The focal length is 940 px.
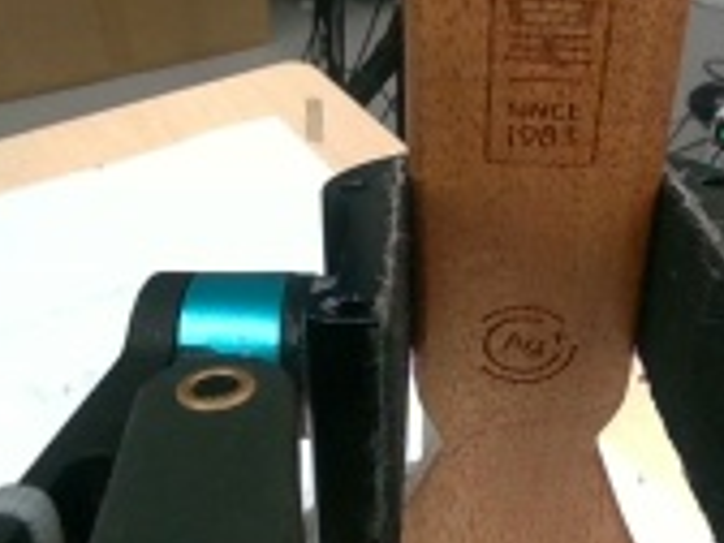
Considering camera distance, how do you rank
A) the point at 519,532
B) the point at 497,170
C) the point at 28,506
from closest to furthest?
the point at 28,506 → the point at 497,170 → the point at 519,532

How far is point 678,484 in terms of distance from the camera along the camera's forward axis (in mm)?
438

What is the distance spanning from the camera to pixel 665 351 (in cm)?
9.1

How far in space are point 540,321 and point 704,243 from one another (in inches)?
0.78

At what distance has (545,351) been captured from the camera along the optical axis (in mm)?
97

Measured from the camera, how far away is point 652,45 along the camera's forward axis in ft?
0.265

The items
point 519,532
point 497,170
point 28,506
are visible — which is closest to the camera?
point 28,506

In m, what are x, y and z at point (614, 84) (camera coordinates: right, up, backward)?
(0.023, 0.017, -0.083)

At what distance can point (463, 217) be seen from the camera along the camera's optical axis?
0.297 feet

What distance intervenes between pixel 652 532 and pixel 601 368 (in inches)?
13.95

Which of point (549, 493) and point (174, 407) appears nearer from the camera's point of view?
point (174, 407)

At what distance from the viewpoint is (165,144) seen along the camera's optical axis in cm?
69.4

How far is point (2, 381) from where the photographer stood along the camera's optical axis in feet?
1.643

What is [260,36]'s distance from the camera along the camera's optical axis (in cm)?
213.1

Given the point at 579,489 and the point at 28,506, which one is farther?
the point at 579,489

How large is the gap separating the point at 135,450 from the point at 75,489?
0.012 m

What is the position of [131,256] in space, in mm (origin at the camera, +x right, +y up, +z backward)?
(-138, 10, -578)

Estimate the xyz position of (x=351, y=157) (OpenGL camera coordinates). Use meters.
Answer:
(-0.007, 0.083, -0.674)

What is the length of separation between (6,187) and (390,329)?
63.2 cm

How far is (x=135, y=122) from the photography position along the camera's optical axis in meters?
0.712

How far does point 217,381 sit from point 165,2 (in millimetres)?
2045

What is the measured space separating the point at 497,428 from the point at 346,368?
0.033m
